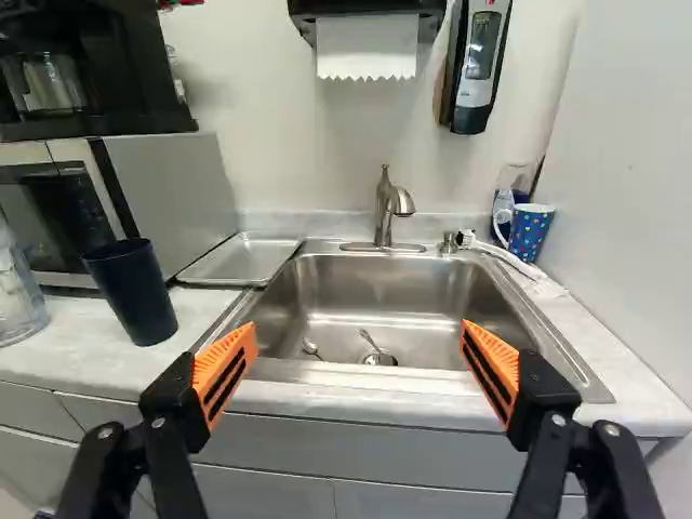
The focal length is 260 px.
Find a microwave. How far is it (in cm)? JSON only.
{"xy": [76, 195], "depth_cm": 44.7}
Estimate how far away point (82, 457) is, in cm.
8.9
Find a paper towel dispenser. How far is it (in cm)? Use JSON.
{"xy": [428, 18], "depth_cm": 48.8}
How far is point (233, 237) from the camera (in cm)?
81.9
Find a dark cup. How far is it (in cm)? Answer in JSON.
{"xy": [123, 267], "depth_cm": 37.0}
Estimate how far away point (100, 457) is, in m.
0.09
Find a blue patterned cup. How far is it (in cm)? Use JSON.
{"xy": [532, 218], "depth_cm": 62.6}
